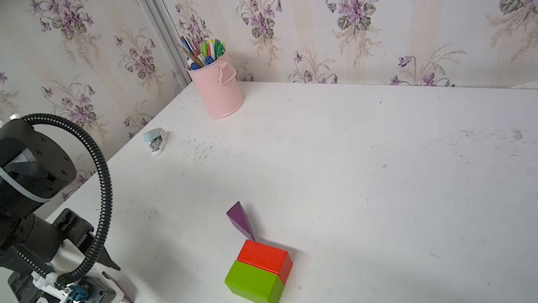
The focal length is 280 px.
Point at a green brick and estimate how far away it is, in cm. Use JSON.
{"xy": [251, 282], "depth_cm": 32.7}
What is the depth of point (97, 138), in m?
0.75
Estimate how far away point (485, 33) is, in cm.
43.1
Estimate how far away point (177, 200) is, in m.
0.52
